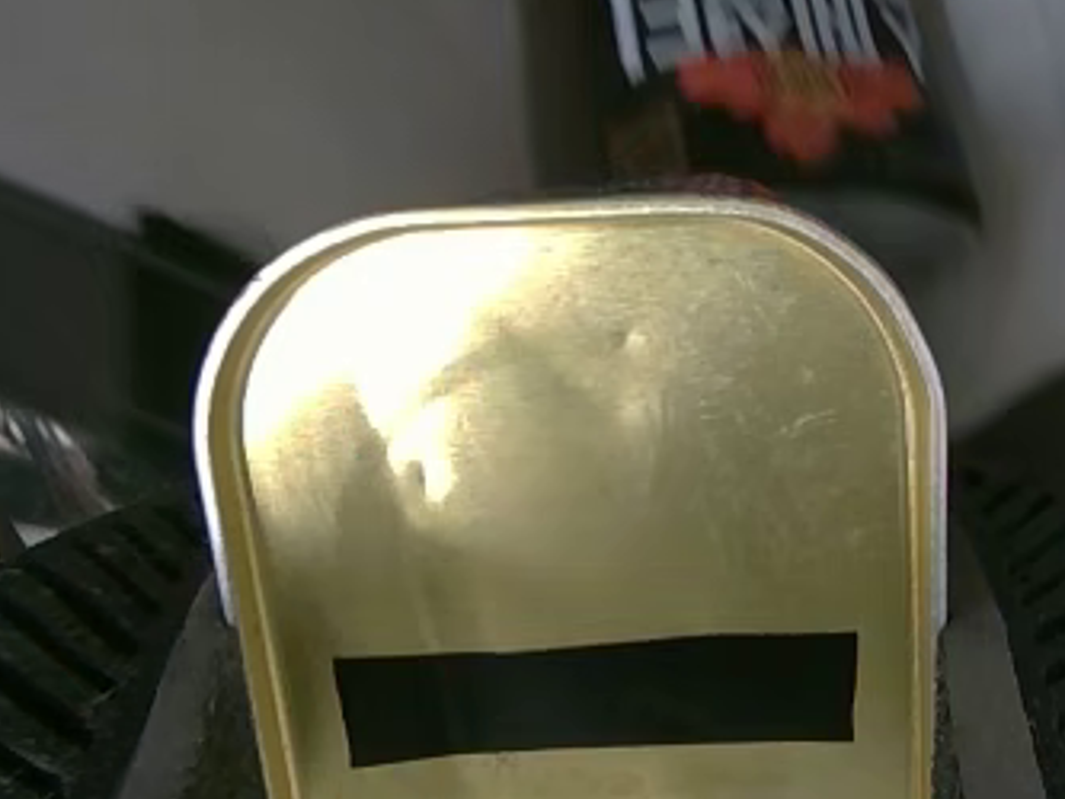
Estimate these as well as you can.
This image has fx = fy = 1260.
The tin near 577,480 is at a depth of 3.7 inches.
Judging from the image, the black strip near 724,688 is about 1.6 inches long.
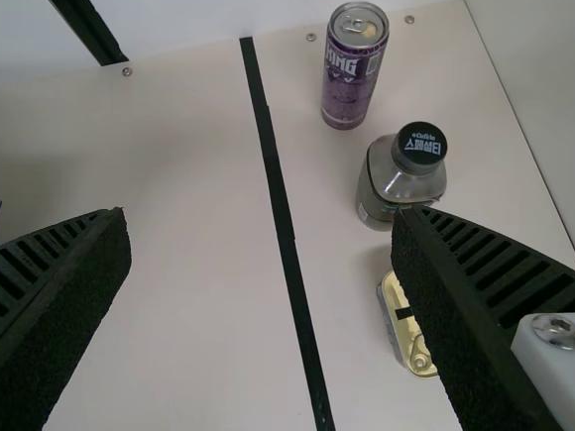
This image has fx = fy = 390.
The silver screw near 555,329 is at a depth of 2.4 inches.
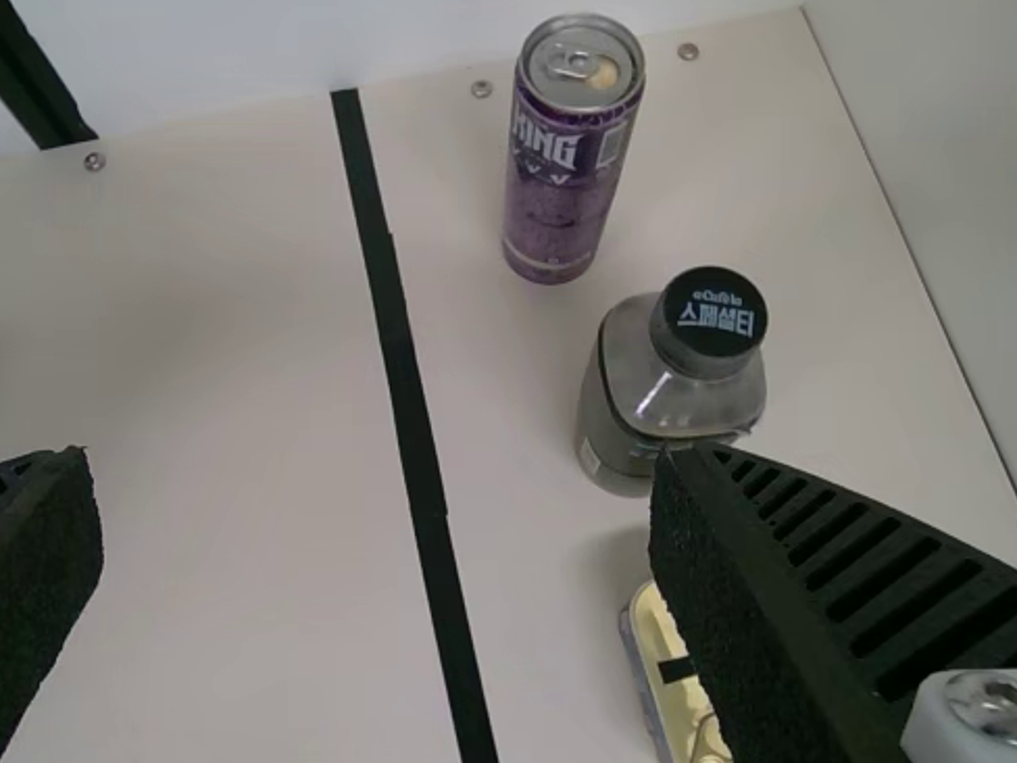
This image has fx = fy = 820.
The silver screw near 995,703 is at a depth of 2.4 inches.
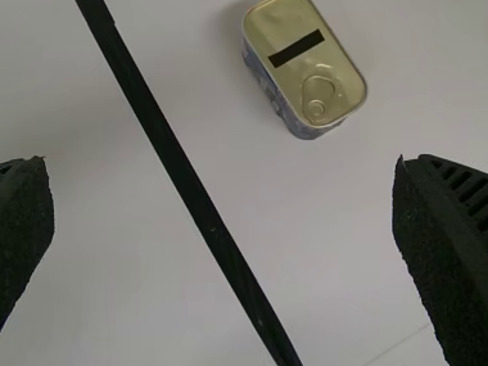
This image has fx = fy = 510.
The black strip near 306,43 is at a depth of 14.0 inches.
